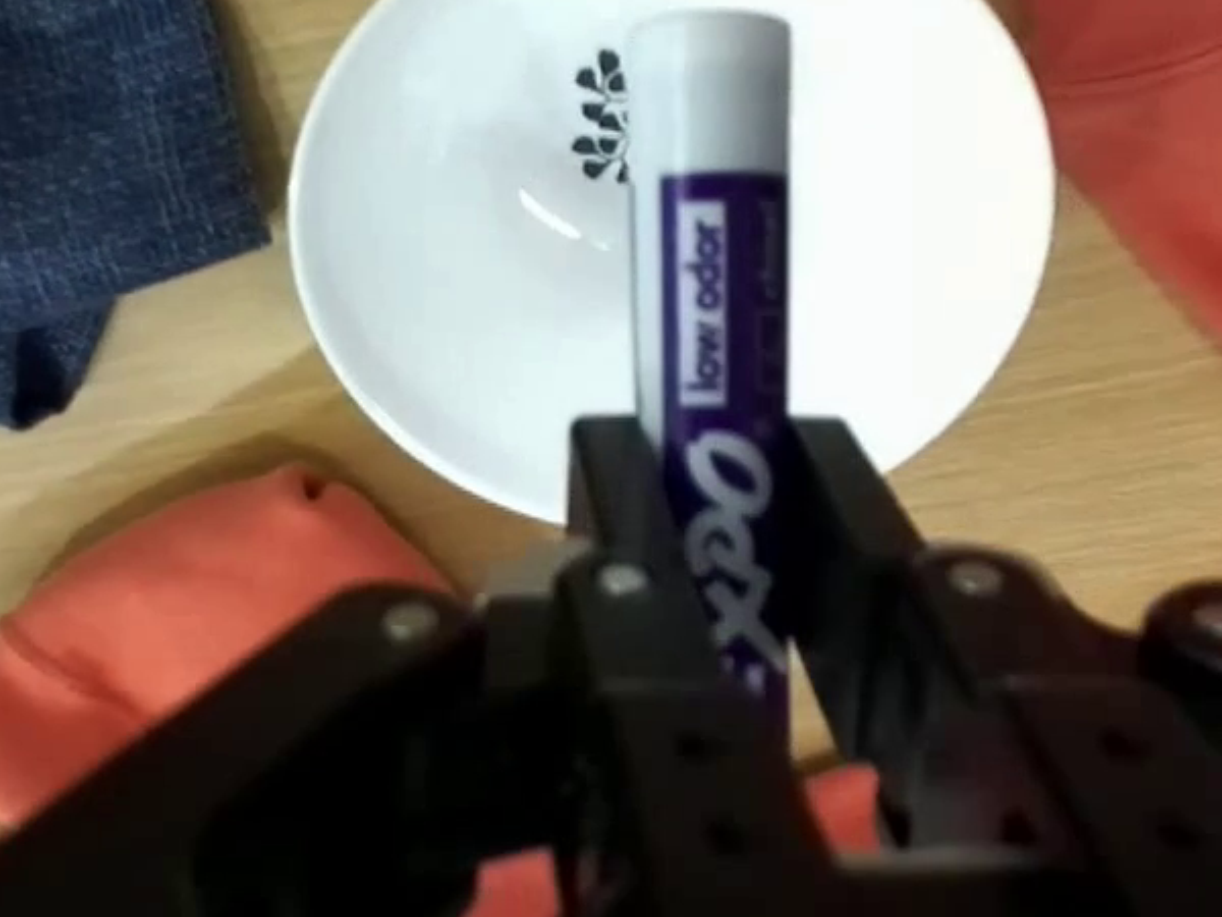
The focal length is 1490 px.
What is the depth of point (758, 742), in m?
0.10
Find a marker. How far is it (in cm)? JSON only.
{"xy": [709, 60], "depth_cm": 16.1}
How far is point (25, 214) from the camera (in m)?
0.35
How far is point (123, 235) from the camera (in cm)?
35.6
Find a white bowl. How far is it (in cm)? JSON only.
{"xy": [455, 198], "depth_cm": 34.6}
